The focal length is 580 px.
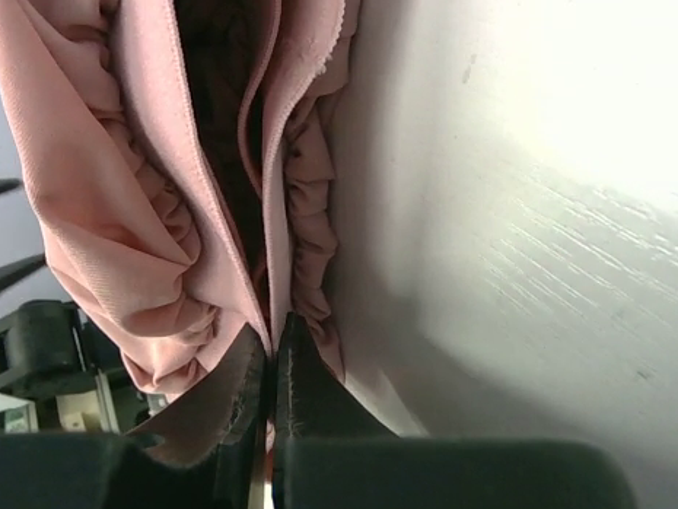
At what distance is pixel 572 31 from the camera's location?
72 millimetres

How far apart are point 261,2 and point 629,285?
3.40 inches

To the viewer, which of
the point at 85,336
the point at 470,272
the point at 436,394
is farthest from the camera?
the point at 85,336

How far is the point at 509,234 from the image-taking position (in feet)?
0.300

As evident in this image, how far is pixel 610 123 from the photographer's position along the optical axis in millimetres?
71

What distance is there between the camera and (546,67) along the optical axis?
7.7 centimetres

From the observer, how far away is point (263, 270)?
0.446ft

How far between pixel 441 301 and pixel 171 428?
58 millimetres

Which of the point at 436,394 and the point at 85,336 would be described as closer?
the point at 436,394

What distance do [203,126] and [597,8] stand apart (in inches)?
3.73

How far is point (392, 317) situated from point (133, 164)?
0.230 ft

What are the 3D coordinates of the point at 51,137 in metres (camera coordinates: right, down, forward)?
(-0.061, -0.025, 0.118)

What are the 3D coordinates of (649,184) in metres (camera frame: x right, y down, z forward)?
(0.035, -0.008, 0.068)

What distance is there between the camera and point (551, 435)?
9.4cm

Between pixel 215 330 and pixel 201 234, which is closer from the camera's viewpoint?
pixel 201 234

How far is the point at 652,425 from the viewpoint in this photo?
0.249 feet

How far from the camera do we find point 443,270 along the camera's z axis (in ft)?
0.361

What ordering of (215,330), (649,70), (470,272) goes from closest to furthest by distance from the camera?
(649,70), (470,272), (215,330)

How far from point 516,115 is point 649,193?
0.022 metres

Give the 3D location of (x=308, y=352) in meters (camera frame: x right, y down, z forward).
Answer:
(-0.006, 0.019, 0.114)

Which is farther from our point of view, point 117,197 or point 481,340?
point 117,197

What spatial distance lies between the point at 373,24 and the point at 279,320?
0.212 feet

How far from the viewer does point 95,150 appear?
12.4cm
